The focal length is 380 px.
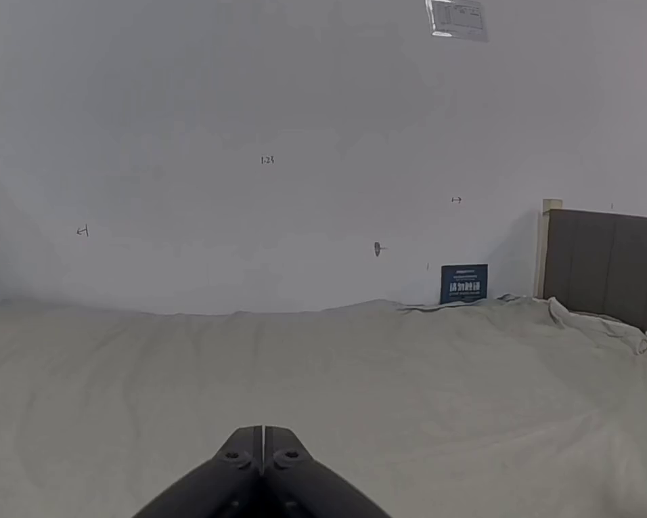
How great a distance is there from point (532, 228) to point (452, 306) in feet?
1.457

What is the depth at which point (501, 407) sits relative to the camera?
56.0cm

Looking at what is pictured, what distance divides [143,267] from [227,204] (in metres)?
0.352

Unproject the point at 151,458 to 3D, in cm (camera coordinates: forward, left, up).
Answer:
(42.1, 21.6, -26.4)

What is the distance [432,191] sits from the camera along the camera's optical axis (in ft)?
3.965

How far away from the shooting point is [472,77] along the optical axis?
1161 millimetres

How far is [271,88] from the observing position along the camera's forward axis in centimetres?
111.1

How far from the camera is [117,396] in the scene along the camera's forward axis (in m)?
0.561

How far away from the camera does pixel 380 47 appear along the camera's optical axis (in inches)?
44.07

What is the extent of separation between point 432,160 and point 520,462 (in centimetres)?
96.4

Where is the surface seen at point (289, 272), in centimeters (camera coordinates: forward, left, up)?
(119.9, 10.6, -4.2)

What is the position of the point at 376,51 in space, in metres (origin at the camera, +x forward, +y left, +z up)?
(1.122, -0.189, 0.661)

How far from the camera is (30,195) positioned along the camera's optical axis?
3.527 feet

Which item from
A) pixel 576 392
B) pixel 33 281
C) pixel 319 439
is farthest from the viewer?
pixel 33 281

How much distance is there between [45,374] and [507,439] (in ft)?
2.707

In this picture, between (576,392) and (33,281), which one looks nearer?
(576,392)

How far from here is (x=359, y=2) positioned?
108.7cm

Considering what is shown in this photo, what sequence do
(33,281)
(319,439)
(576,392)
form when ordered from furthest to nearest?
(33,281)
(576,392)
(319,439)

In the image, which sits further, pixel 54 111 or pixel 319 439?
pixel 54 111

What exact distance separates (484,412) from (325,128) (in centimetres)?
90.7

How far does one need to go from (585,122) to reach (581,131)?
43 mm

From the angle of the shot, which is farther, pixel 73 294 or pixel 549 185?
pixel 549 185

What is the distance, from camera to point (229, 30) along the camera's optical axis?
1065 mm
